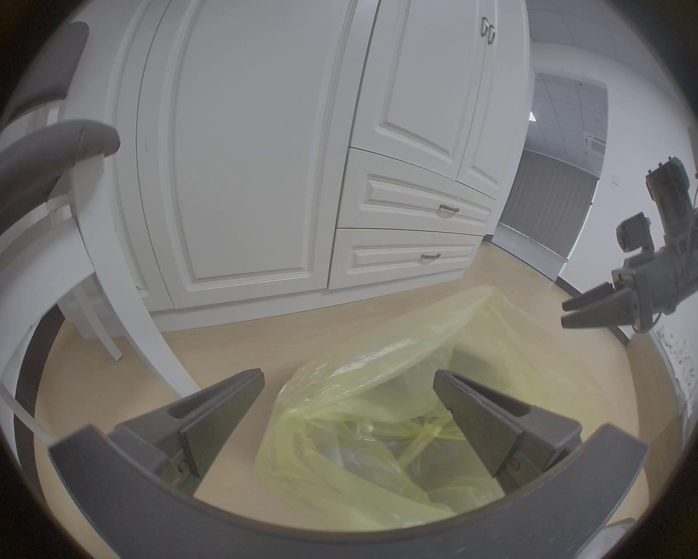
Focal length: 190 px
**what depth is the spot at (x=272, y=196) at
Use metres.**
Roughly 0.334 m from the viewpoint.

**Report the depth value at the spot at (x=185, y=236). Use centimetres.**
It's about 29.0 cm away.

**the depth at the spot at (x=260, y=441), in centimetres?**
Its depth is about 24.9 cm.

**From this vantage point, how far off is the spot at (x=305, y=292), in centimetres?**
About 51.7 cm.

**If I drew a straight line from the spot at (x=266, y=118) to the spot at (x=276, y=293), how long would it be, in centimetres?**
38.2 cm

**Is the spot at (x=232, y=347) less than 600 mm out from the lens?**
yes

